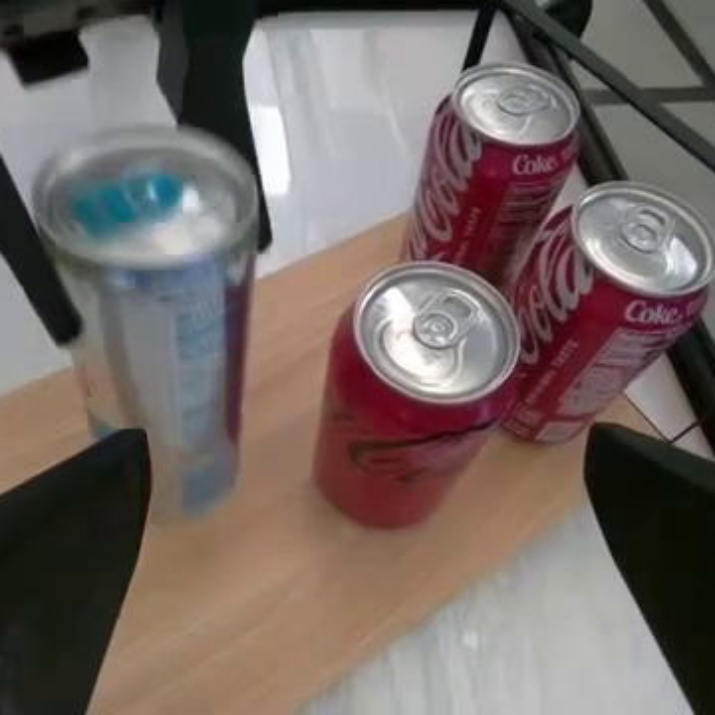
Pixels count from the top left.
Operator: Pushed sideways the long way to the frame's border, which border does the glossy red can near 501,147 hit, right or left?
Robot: left
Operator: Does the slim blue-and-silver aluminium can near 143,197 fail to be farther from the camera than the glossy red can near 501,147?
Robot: yes
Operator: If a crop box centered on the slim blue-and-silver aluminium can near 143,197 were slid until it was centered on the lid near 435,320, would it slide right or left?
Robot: right
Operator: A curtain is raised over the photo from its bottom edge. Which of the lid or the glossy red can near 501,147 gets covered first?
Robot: the lid
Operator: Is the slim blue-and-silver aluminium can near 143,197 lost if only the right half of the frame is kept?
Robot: yes
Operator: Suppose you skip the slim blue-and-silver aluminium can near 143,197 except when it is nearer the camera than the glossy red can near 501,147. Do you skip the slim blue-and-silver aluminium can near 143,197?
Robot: no
